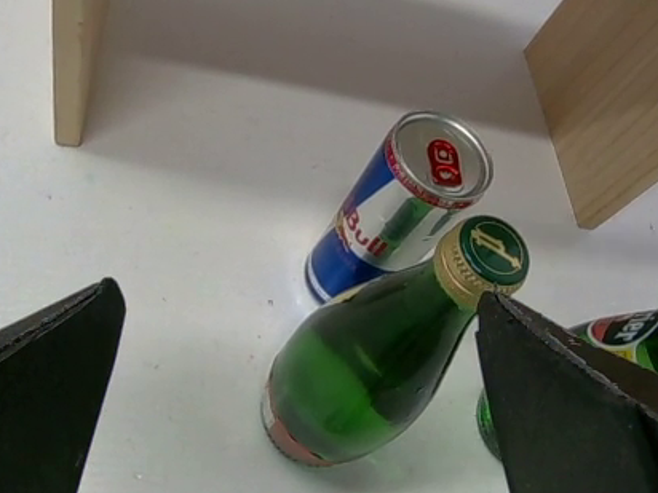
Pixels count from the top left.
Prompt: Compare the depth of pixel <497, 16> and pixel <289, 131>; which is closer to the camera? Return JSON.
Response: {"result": "pixel <289, 131>"}

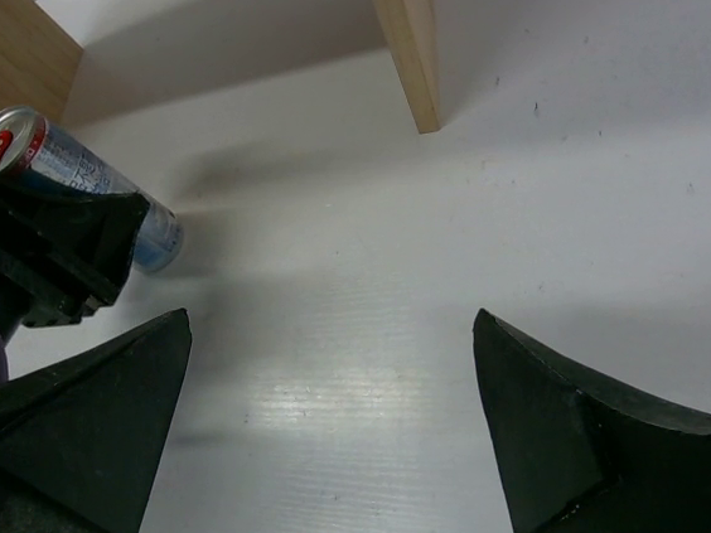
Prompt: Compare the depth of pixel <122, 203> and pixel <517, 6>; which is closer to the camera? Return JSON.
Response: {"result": "pixel <122, 203>"}

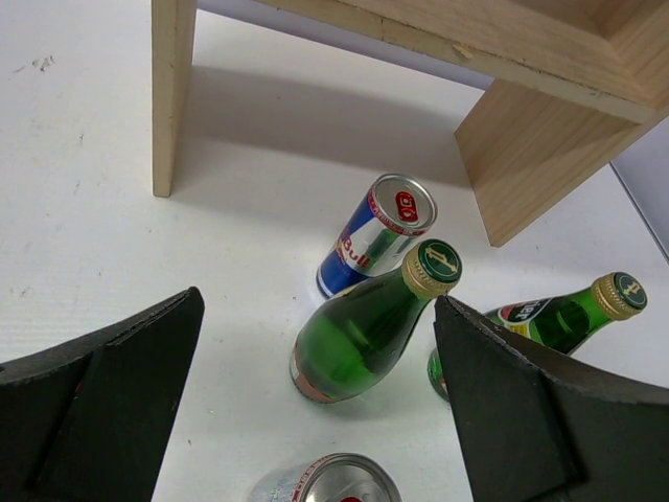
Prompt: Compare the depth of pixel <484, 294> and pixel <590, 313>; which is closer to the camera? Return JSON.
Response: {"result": "pixel <590, 313>"}

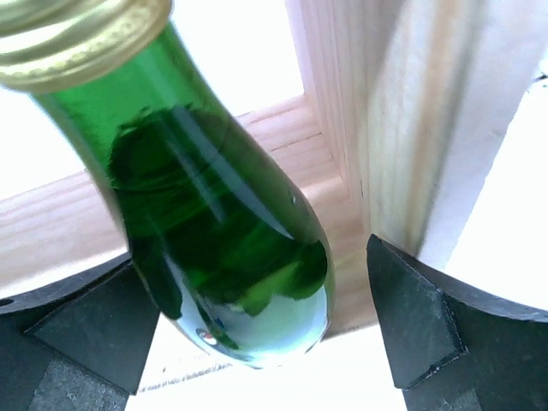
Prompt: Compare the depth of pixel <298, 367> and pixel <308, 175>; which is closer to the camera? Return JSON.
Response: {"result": "pixel <298, 367>"}

